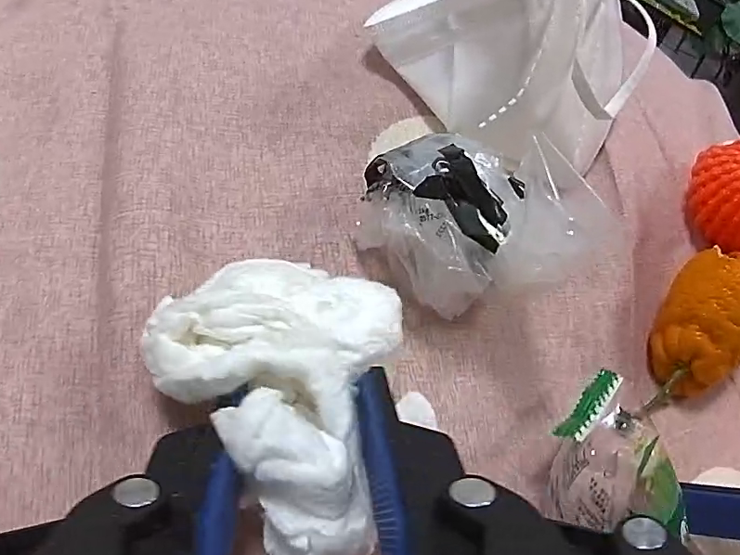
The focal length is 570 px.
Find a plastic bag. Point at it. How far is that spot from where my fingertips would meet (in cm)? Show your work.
Where the fingertips would meet: at (306, 391), depth ≈ 13.1 cm
Plastic bag: at (462, 225), depth ≈ 14.6 cm
Forward = object depth − fingertip depth = 14.6 − 13.1 = 1.5 cm
Right of the fingertips ≈ 4.1 cm
Down from the fingertips ≈ -3.9 cm
Straight-line distance = √(forward² + right² + down²) = √(1.5² + 4.1² + (-3.9)²) = 5.9 cm
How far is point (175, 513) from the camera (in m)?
0.08
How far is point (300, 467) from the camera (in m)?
0.10
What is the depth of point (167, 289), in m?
0.16
